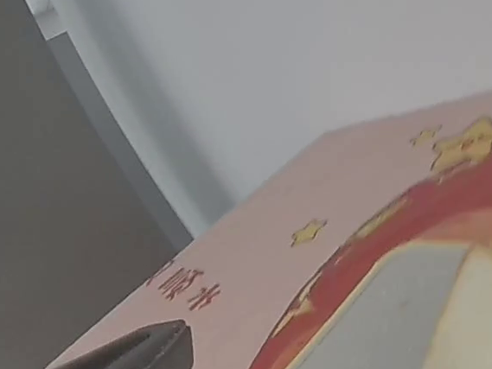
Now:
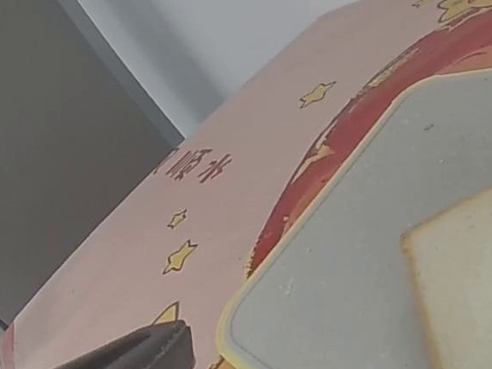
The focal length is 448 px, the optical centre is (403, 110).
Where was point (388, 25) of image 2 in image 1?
[384, 161]
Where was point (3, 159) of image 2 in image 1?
[4, 239]
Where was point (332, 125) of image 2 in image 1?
[317, 276]
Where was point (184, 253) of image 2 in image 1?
out of view
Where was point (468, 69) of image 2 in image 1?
[449, 237]
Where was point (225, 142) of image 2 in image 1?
[217, 267]
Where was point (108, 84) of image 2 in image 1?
[113, 176]
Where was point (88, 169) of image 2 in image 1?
[86, 258]
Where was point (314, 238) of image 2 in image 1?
out of view
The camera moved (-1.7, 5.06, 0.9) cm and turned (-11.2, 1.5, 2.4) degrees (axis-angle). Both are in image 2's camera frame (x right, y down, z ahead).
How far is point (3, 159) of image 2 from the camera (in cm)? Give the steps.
Match in image 1: (4, 239)
Lens distortion: too large to triangulate
Estimated depth ~ 61.2 cm
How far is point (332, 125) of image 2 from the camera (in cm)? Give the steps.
Match in image 1: (317, 276)
Lens distortion: too large to triangulate
Estimated depth ~ 31.9 cm
